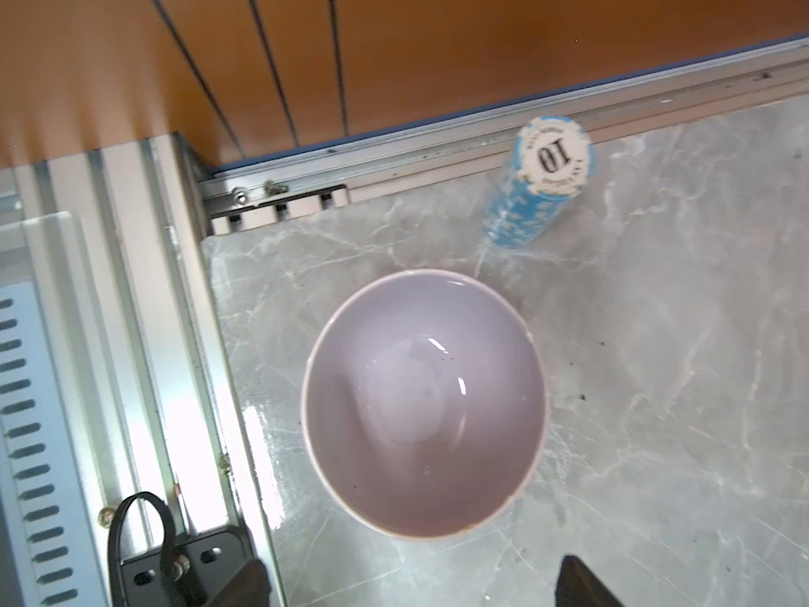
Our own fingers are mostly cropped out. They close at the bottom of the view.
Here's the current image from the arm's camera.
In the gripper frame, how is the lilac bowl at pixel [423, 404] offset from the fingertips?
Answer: right 0.4 centimeters, down 4.7 centimeters, forward 14.0 centimeters
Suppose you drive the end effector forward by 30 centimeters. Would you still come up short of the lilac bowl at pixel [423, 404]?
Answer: nope
